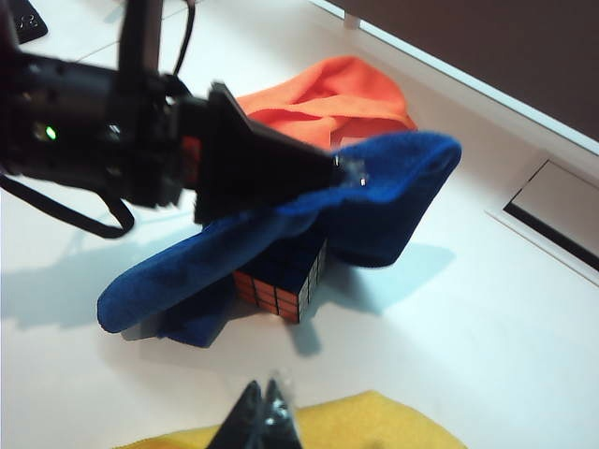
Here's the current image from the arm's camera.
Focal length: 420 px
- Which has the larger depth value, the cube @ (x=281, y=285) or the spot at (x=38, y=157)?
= cube @ (x=281, y=285)
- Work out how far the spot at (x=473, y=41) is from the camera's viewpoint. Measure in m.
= 0.477
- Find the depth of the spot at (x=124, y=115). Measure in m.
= 0.177
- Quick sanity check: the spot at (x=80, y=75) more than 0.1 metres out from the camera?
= Yes.
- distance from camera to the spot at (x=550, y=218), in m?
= 0.417
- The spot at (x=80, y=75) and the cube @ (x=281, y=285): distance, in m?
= 0.188
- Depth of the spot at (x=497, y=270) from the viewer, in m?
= 0.386
